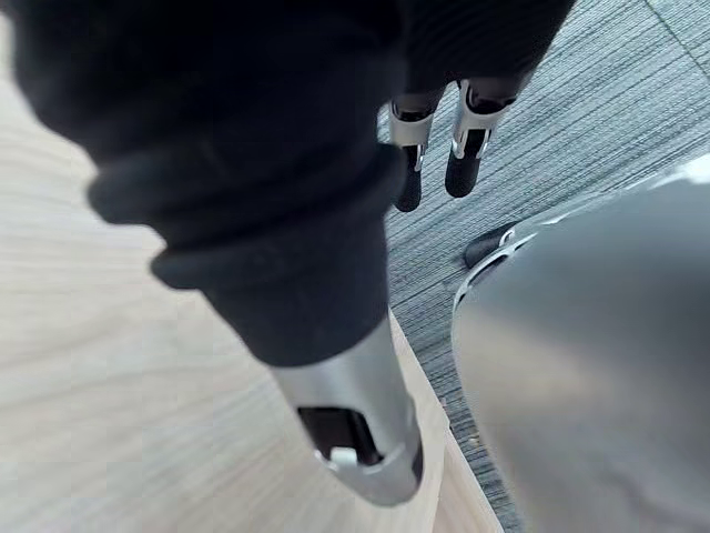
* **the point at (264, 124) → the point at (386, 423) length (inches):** 2.4
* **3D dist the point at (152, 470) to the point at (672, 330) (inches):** 6.8
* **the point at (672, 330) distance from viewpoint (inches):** 2.7
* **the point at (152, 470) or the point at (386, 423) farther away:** point at (152, 470)
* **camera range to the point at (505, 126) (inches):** 21.9
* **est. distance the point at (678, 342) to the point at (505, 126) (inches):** 23.2
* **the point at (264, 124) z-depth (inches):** 1.6
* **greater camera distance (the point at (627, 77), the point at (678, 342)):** point at (627, 77)
